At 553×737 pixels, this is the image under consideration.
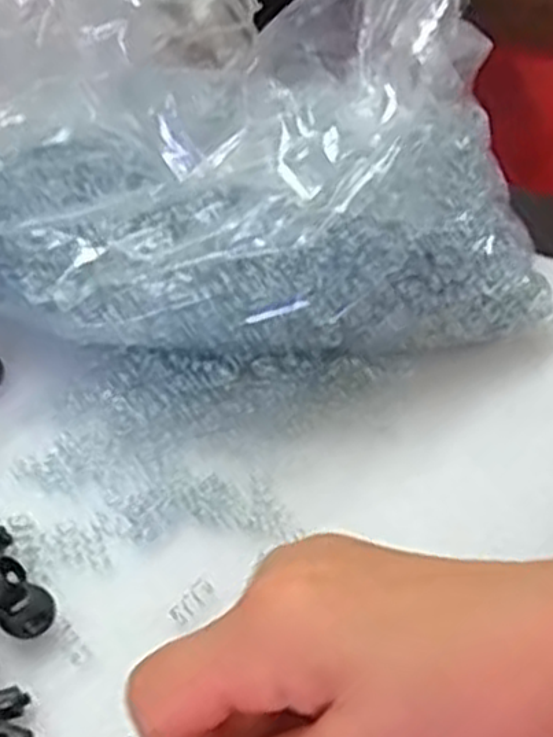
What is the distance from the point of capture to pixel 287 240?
1.129ft

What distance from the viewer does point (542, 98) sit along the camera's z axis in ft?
3.511

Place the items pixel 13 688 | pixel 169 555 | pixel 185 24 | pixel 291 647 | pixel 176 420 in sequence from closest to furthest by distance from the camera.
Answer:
1. pixel 291 647
2. pixel 13 688
3. pixel 169 555
4. pixel 176 420
5. pixel 185 24

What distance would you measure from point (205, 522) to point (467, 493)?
94 mm

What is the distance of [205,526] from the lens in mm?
338

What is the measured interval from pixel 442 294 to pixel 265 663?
0.592 feet

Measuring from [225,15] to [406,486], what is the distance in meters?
0.276

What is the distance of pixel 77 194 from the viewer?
37.1cm

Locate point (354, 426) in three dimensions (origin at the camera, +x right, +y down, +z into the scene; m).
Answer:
(0.029, 0.022, 0.360)

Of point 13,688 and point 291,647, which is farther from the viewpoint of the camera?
point 13,688

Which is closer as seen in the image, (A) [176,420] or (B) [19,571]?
(B) [19,571]

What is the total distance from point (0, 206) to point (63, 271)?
3.2 centimetres

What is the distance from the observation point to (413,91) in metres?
0.342

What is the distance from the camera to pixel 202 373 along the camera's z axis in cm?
37.5

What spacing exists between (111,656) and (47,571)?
41mm

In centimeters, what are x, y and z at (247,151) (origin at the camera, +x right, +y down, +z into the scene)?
(-0.9, -7.2, 34.0)

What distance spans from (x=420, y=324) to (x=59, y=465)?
0.473 feet

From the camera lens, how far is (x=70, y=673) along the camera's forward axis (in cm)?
30.4

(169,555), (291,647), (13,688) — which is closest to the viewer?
(291,647)

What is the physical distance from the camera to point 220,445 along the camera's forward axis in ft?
1.187

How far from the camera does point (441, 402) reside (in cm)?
36.7

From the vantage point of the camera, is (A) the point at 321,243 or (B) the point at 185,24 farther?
(B) the point at 185,24

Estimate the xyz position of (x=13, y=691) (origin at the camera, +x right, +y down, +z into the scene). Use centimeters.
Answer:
(-8.3, 10.1, 30.0)
